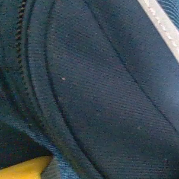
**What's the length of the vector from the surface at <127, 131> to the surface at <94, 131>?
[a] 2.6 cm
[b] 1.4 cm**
[b]

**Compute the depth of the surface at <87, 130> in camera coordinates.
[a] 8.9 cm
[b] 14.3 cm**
[a]

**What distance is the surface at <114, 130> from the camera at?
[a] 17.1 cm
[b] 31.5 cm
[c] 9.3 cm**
[c]

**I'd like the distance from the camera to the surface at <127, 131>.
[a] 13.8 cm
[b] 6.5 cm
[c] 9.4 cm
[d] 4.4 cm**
[c]

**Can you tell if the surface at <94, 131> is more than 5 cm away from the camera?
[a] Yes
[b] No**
[a]

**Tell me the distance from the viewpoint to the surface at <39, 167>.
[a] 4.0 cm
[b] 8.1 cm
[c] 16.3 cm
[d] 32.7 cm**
[b]

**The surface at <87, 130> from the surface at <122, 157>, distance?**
2.0 cm

